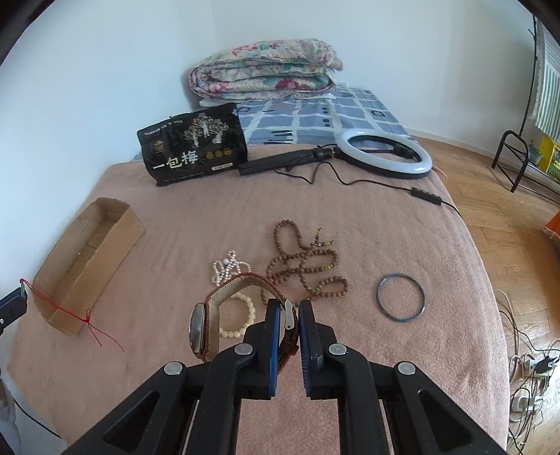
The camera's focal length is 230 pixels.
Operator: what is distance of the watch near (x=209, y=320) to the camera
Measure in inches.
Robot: 4.3 in
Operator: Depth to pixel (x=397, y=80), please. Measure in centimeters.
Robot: 116.0 cm
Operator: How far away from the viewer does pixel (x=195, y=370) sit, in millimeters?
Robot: 67 mm
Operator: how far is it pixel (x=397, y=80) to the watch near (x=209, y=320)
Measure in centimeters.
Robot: 171.9 cm
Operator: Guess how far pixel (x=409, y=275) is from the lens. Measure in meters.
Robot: 0.272 m
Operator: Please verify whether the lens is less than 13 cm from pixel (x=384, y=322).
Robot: No
